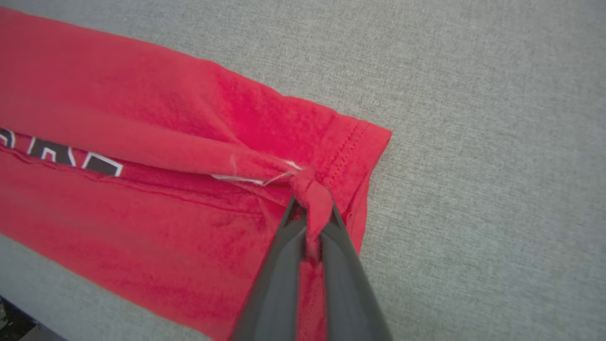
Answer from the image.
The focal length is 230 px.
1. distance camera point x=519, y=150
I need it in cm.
12.5 centimeters
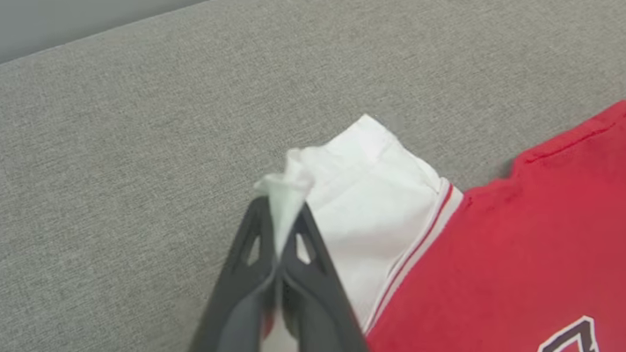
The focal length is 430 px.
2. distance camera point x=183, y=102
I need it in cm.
26.4 centimeters
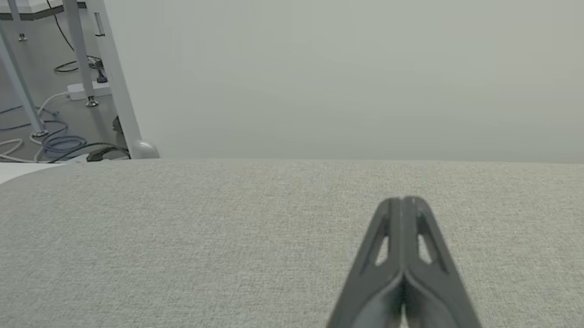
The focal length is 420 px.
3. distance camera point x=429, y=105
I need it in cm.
65.4 centimeters
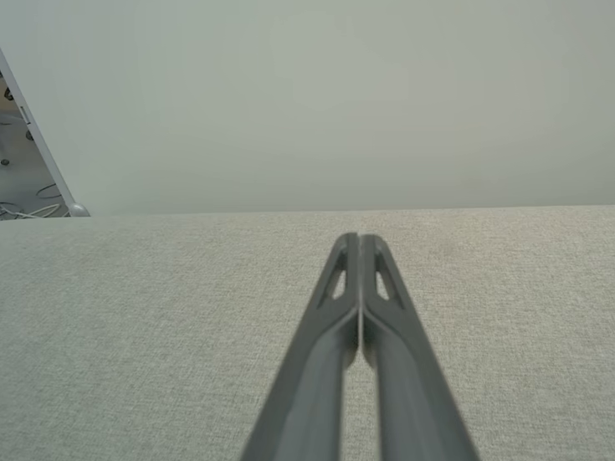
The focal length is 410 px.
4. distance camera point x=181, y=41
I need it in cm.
63.7 centimeters
